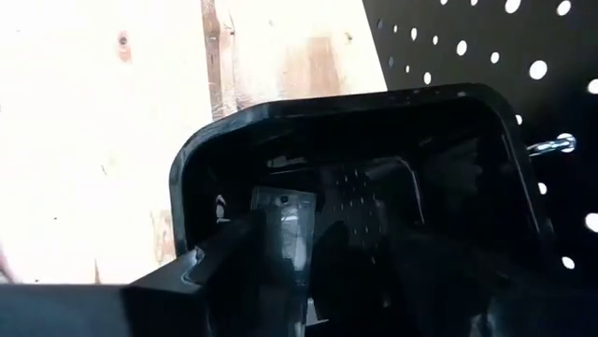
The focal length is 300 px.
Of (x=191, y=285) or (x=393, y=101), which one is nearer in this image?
(x=191, y=285)

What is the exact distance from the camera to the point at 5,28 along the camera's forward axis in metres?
0.182

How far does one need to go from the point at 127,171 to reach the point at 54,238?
0.050 meters

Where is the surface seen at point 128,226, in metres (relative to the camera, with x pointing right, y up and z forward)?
(-0.096, -0.031, 0.167)

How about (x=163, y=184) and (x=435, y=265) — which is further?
(x=163, y=184)

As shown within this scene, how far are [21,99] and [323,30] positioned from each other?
0.632 ft

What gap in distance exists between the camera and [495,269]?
64 millimetres

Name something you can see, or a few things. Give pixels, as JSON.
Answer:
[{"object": "black bin", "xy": [346, 196]}]

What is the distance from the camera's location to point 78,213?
0.539 feet

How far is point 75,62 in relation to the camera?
18.3 centimetres

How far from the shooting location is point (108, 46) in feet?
0.619

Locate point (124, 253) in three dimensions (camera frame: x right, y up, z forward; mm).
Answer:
(-96, -46, 163)

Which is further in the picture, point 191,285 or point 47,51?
point 47,51

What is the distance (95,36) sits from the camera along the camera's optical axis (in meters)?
0.189

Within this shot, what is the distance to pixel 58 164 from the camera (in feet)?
0.553

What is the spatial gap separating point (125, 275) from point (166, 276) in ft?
0.419

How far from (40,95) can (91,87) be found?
27 mm

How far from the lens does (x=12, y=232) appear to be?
0.158 m
